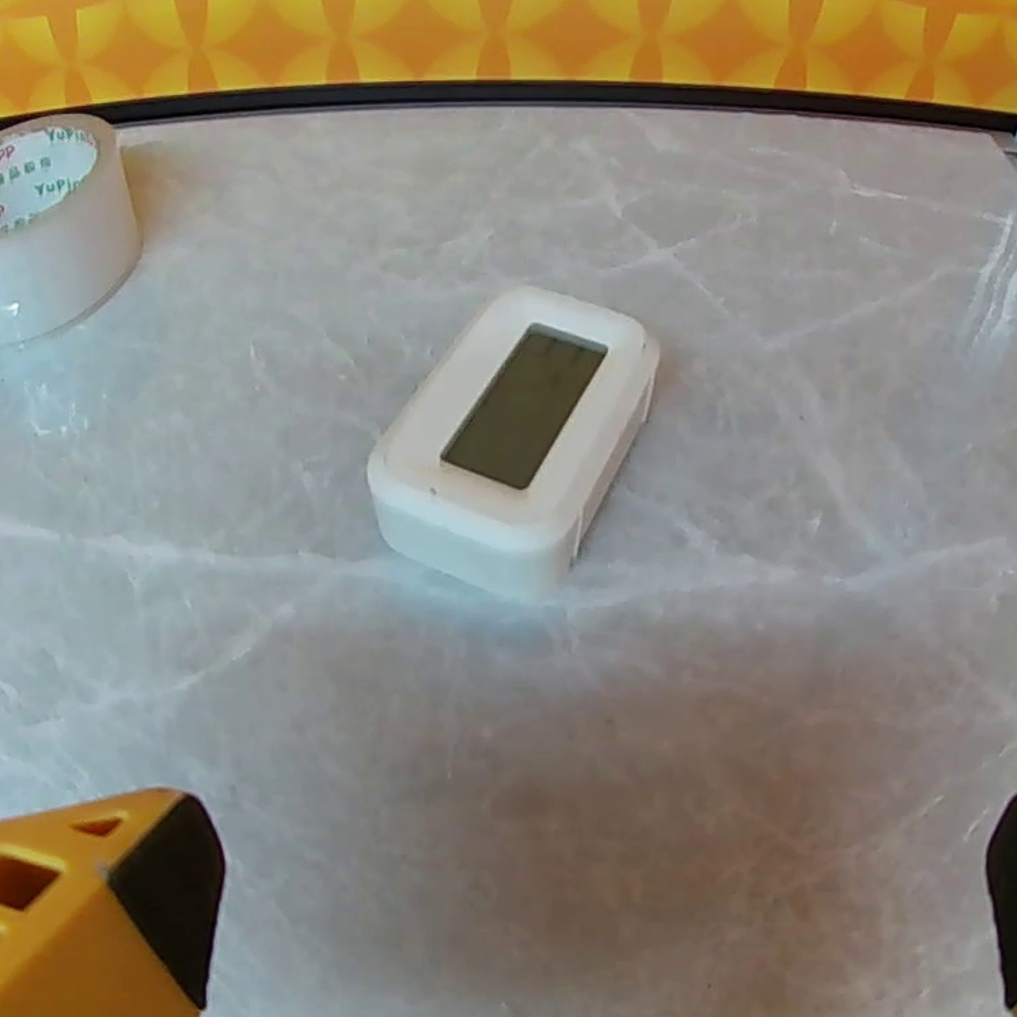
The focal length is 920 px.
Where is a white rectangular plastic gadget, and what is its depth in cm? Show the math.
Position in the image: (515, 440)
Endpoints: (420, 387), (609, 483)
Apparent size = sqrt((609 - 420)^2 + (483 - 387)^2) = 212 px
Physical size: about 5.6 cm
Distance = focal length * physical size / apparent size = 920 * 5.6 / 212 = 24.3 cm
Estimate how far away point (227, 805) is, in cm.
17.7
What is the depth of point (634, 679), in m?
0.21
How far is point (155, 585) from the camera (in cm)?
21.6
